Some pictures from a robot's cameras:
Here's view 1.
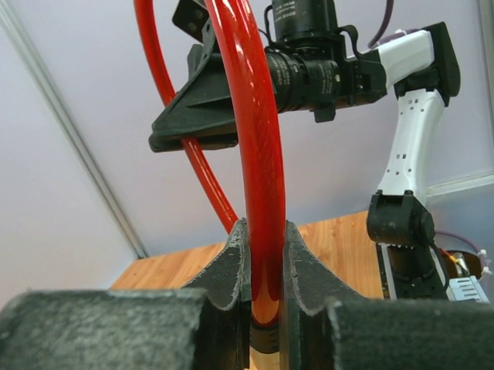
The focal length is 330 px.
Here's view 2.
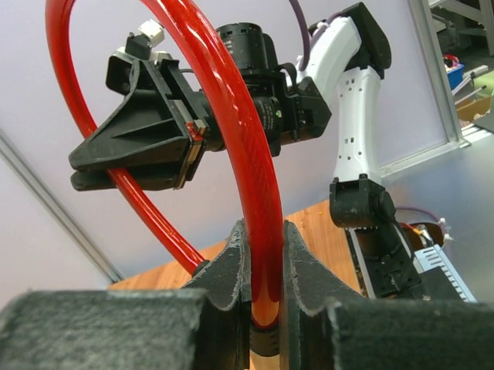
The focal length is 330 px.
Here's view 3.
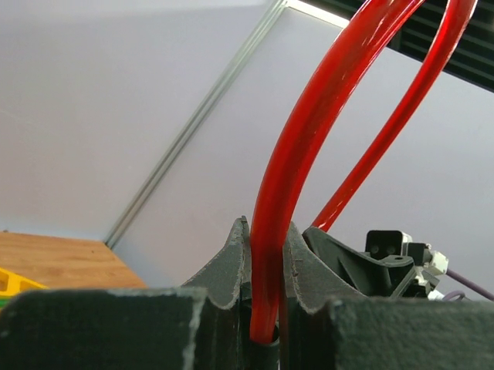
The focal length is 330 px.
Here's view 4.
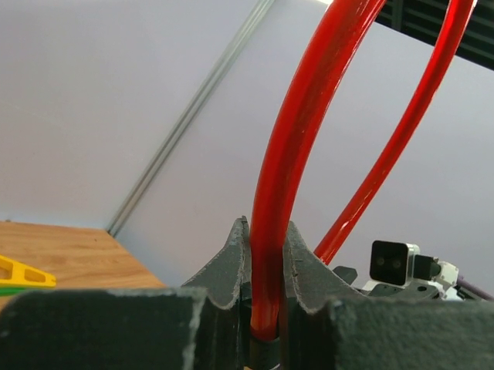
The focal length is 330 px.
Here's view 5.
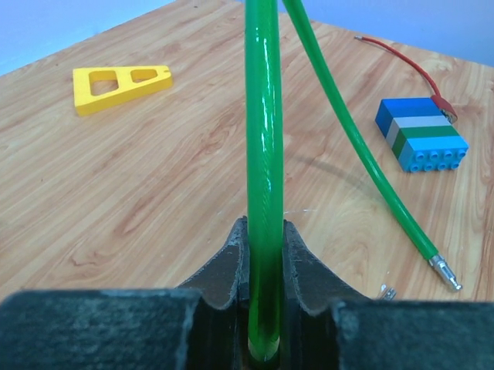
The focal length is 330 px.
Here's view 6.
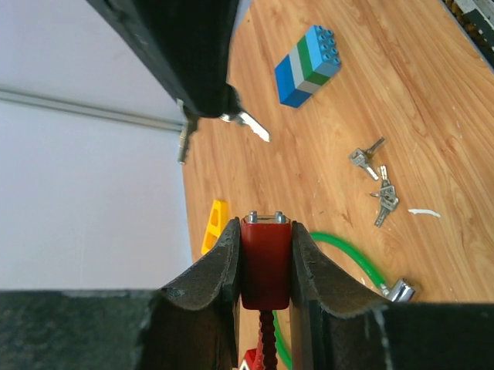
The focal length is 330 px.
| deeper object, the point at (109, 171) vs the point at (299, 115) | The point at (109, 171). |
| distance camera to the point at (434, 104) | 30.8cm. |
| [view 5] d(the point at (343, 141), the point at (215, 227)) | 18.7cm. |
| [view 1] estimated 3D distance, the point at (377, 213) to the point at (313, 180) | 34.6cm. |
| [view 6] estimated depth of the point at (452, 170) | 28.6cm. |
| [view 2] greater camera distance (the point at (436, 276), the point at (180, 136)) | The point at (436, 276). |
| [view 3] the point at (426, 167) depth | 78.5cm. |
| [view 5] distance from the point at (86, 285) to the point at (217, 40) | 44.8cm. |
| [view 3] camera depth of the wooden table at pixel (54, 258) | 76.6cm. |
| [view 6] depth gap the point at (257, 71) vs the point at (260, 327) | 49.9cm. |
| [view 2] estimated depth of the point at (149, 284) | 87.6cm. |
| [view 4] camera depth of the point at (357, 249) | 79.4cm. |
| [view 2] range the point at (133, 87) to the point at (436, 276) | 45.7cm. |
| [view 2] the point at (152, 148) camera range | 24.9cm. |
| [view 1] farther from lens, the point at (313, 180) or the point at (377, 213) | The point at (313, 180). |
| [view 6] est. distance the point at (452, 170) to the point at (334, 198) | 15.1cm. |
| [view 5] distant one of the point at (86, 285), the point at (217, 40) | The point at (217, 40). |
